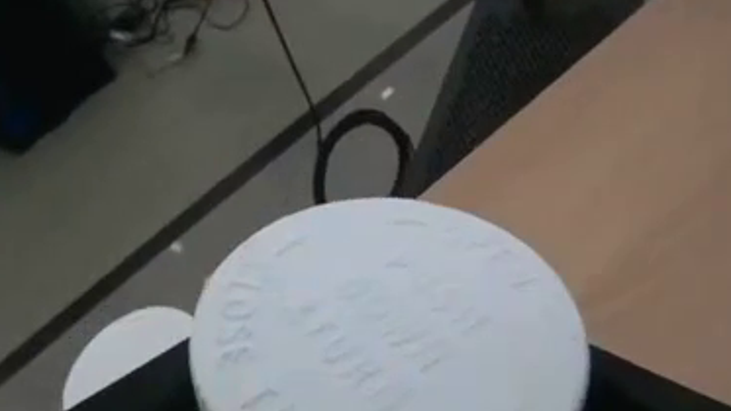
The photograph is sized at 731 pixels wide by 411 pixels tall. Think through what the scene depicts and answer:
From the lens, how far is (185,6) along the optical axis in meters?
2.444

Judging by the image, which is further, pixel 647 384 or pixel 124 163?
pixel 124 163

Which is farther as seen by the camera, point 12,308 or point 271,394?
point 12,308

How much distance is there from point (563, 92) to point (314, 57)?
5.959 ft

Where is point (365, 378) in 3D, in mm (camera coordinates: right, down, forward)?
(0, 21, 77)

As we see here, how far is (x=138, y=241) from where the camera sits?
1.706m

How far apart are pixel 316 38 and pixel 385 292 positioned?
2.089 m

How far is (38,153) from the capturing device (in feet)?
6.866

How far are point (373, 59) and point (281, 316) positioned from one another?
6.295ft

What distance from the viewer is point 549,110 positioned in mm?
275

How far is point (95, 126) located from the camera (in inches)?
82.97

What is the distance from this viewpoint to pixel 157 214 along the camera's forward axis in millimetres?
1757

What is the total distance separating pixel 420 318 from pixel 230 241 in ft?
5.183

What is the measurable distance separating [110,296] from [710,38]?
5.206 feet

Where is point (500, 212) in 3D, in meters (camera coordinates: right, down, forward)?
(0.051, 0.003, 0.247)

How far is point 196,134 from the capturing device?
6.364ft

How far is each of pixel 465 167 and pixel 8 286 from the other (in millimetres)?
1818

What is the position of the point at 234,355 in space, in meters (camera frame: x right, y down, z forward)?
(-0.017, 0.019, 0.079)

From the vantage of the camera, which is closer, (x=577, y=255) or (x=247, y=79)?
(x=577, y=255)

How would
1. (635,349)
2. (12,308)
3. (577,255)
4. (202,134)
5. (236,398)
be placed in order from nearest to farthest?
1. (236,398)
2. (635,349)
3. (577,255)
4. (12,308)
5. (202,134)

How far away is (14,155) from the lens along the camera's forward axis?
211.8cm

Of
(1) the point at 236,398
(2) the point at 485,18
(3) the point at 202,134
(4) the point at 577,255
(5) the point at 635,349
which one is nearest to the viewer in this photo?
(1) the point at 236,398

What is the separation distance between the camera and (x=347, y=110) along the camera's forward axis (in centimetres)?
183.6
